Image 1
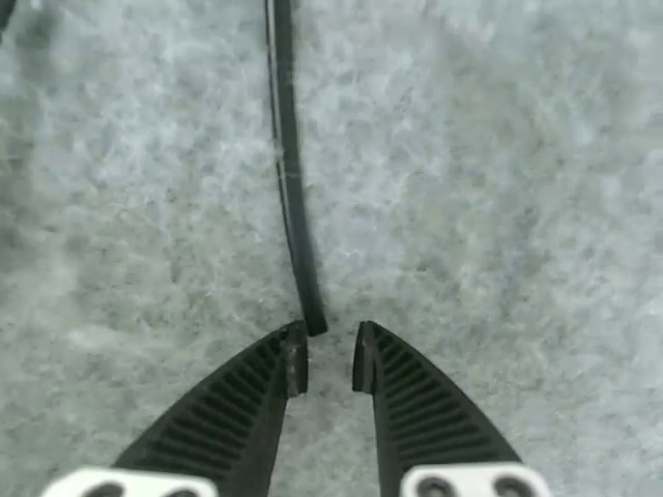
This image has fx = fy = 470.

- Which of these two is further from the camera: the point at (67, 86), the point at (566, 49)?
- The point at (566, 49).
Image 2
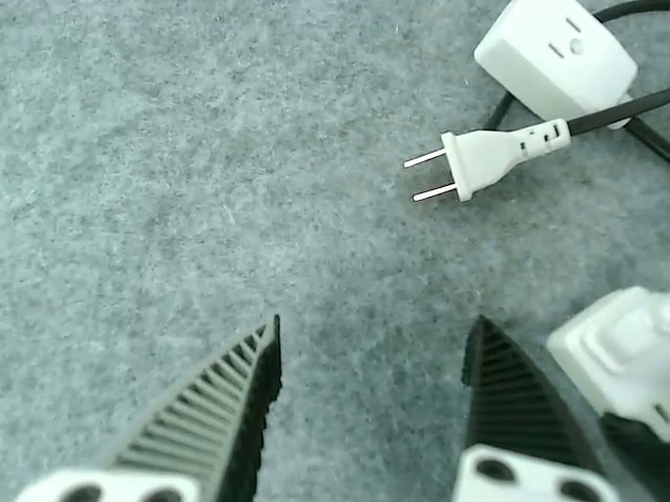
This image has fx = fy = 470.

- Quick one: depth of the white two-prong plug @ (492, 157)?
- ~6 inches.
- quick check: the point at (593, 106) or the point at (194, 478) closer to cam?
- The point at (194, 478).
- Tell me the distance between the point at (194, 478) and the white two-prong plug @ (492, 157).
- ~5 inches.
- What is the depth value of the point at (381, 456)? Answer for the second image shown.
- ~6 inches.
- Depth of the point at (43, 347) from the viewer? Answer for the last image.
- ~7 inches.
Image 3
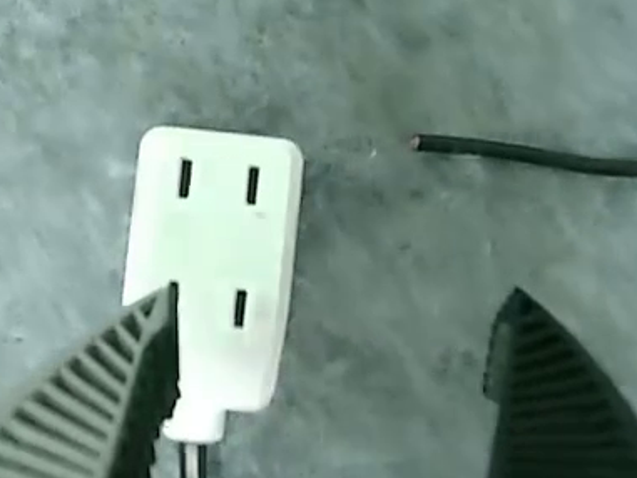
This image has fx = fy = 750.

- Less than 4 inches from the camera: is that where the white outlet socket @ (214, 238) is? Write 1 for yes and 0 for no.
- 0
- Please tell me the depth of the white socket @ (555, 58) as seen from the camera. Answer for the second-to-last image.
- ~6 inches.
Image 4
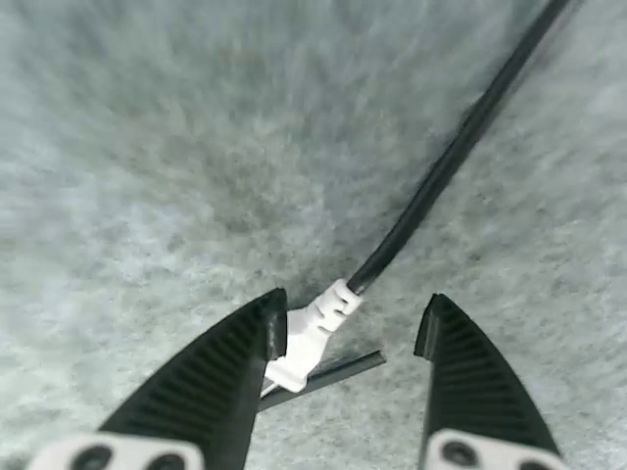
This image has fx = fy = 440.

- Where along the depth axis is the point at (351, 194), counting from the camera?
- ~5 inches.
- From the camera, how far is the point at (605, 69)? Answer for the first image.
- ~5 inches.
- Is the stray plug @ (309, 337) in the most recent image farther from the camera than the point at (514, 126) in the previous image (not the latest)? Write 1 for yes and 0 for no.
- 0
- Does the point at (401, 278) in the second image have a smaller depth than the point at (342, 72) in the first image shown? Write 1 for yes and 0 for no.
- 0
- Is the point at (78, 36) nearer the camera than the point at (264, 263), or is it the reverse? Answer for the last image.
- The point at (78, 36).
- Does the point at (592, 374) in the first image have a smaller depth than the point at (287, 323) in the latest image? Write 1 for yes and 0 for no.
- 0
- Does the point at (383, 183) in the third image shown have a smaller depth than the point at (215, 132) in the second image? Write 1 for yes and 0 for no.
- 1
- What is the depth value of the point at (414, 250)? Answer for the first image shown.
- ~5 inches.
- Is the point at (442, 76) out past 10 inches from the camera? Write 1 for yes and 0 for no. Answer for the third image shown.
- 0
